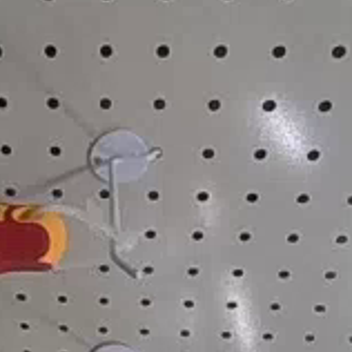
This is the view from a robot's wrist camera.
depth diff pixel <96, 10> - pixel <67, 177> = -1.8 inches
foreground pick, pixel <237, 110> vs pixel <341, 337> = pixel <237, 110>
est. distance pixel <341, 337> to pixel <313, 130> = 6.6 inches
